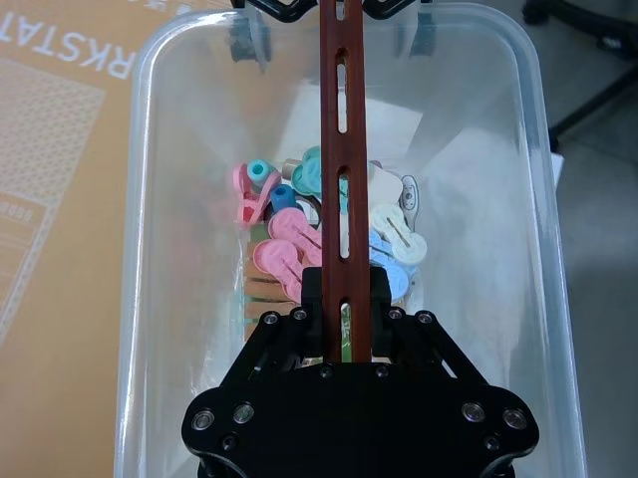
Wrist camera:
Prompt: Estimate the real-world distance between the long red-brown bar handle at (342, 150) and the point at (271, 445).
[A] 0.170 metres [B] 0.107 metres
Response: B

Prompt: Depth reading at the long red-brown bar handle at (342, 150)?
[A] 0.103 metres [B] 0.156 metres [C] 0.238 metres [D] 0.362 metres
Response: B

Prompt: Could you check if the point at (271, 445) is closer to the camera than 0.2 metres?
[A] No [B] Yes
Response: B

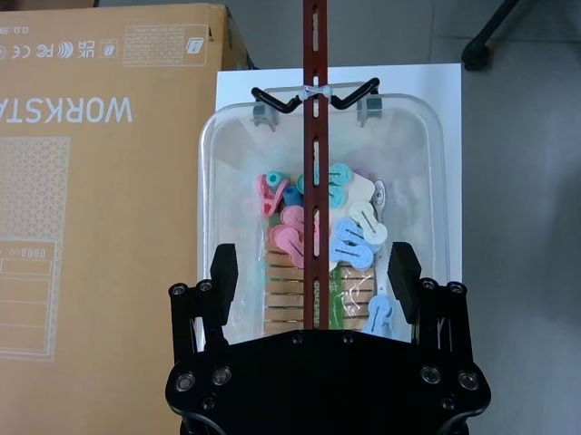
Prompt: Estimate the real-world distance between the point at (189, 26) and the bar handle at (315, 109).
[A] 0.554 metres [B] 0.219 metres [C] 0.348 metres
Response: C

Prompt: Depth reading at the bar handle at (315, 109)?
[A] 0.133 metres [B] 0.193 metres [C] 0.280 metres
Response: C

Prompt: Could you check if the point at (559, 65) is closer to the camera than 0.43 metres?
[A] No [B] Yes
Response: A

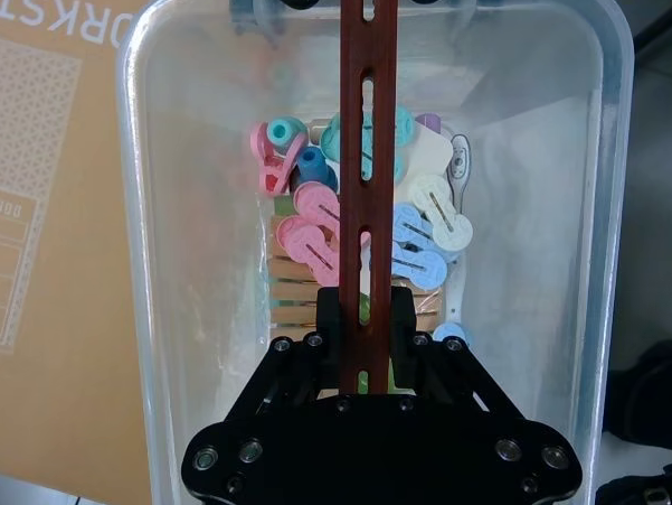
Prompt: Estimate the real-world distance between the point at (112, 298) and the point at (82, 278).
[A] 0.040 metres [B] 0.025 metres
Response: A

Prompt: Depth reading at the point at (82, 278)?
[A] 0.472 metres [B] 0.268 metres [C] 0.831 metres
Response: A

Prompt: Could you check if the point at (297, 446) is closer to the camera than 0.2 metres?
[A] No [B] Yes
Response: B

